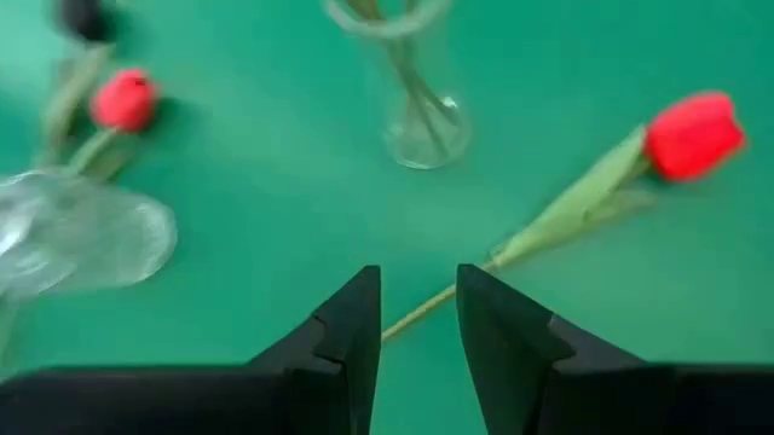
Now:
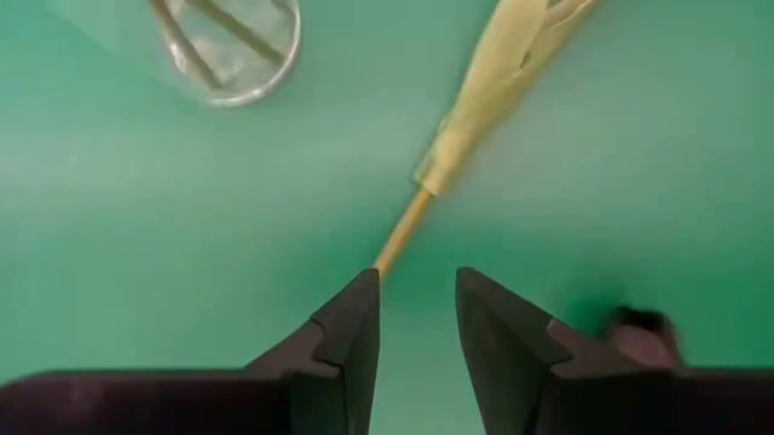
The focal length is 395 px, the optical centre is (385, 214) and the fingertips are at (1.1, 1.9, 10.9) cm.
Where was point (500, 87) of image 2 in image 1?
[568, 221]
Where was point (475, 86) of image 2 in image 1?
[554, 214]
